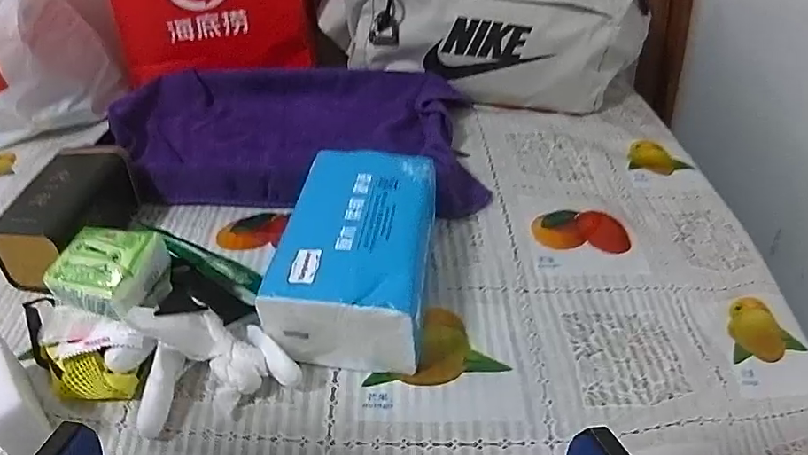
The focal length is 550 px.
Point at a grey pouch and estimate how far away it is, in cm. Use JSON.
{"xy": [484, 23], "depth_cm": 50.8}
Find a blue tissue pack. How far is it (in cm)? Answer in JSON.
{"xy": [355, 254], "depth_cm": 31.1}
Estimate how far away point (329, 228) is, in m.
0.330
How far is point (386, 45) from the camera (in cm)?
54.8
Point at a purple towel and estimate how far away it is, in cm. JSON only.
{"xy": [271, 129], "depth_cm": 54.3}
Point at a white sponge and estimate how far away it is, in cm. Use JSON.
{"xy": [5, 387], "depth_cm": 26.1}
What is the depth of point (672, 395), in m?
0.283
